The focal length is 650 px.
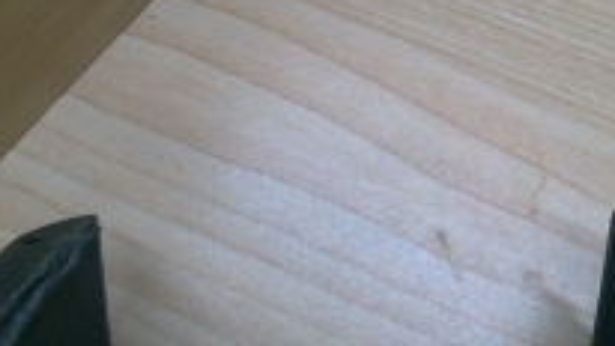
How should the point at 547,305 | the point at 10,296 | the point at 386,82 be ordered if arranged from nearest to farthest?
1. the point at 10,296
2. the point at 547,305
3. the point at 386,82

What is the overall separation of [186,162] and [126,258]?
21 mm

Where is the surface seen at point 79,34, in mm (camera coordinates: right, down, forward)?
(-44, -26, 124)

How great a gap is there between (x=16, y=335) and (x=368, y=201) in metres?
0.067

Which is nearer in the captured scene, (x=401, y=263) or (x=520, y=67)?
(x=401, y=263)

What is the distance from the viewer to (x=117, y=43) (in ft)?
0.439

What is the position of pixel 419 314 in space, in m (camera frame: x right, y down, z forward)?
(0.018, 0.023, 0.104)

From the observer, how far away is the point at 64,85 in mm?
126

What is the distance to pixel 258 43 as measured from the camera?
134 millimetres

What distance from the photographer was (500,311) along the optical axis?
0.104 metres

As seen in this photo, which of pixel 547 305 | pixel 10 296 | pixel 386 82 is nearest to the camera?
pixel 10 296

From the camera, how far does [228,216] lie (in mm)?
113

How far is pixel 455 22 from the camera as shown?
138mm

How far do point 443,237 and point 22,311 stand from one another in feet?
0.229

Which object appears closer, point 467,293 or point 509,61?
point 467,293

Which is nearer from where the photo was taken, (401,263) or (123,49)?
(401,263)

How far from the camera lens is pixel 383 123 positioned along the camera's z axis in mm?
124

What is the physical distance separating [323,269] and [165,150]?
37 mm

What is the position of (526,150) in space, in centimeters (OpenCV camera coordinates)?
(4.0, -0.4, 12.1)

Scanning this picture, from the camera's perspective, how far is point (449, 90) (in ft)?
0.421

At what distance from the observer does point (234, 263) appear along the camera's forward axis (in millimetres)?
108

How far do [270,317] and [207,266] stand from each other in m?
0.014

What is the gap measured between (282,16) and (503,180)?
0.057 meters
